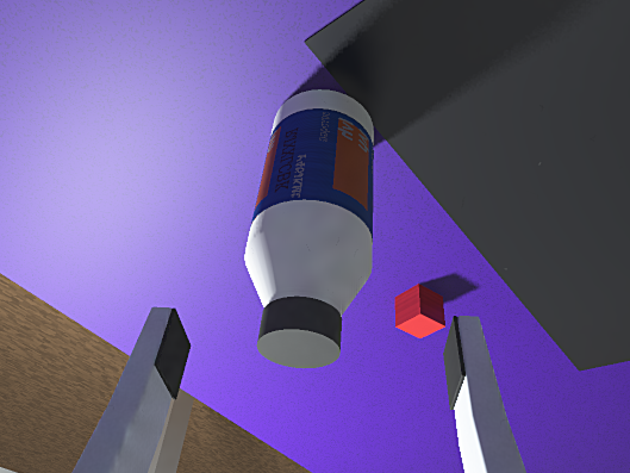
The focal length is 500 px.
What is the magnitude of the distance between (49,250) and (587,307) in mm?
391

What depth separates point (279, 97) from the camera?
0.246 m

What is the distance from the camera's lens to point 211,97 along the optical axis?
9.81 inches

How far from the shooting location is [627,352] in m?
0.408

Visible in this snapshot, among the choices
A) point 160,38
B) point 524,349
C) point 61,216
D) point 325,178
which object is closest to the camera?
point 325,178

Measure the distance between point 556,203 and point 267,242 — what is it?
184 mm

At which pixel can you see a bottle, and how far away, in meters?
(312, 226), 0.185 meters

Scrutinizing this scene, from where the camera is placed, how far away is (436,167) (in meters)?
0.270

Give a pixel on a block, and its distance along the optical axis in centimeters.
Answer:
(419, 311), 34.5 centimeters

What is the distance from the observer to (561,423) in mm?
541

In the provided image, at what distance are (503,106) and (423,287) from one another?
0.159 metres

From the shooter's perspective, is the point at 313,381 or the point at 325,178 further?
the point at 313,381

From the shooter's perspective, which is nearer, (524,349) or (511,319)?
(511,319)

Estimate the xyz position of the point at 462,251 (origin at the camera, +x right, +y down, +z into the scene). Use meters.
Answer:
(0.097, 0.010, 0.327)

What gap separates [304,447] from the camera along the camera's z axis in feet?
2.199

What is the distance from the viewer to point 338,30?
21.4cm

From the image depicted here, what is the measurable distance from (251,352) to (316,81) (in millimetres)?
296

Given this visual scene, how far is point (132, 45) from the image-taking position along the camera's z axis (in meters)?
0.231

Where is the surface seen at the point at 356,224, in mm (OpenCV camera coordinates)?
(16, -5, 195)
